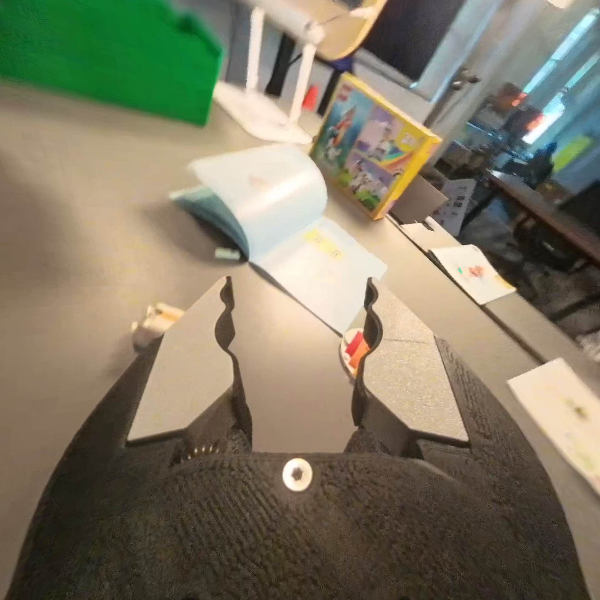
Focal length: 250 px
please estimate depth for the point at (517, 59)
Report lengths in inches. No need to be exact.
148 in
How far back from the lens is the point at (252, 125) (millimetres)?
495 mm
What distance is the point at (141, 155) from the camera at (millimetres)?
308 mm
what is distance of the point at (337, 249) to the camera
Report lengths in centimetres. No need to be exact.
34 cm
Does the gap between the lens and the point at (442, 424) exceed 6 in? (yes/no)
no
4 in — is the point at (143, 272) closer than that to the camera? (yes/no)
no
